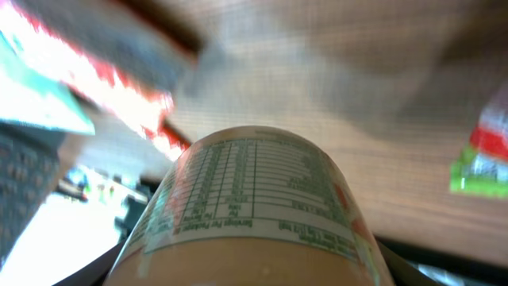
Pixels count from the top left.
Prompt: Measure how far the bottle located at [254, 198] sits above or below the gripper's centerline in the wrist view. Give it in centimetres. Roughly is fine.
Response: 3 centimetres up

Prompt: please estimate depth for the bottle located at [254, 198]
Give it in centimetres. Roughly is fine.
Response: around 7 centimetres

